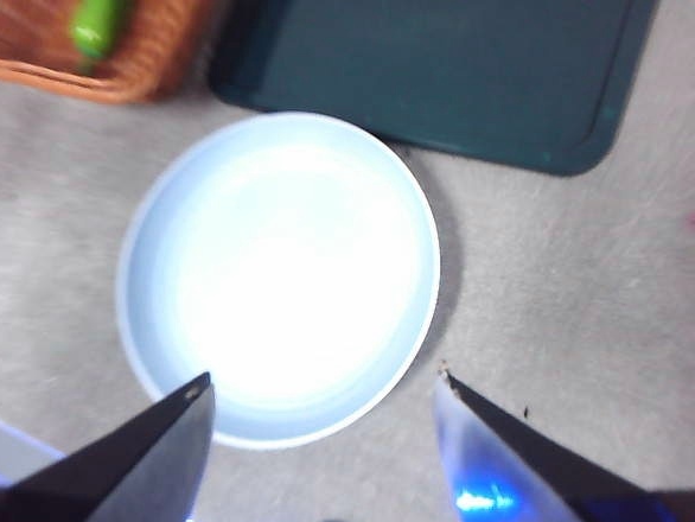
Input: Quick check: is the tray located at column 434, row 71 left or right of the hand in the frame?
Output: right
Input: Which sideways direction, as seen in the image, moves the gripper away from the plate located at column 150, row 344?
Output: right
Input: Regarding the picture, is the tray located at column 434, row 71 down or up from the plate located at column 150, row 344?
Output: up
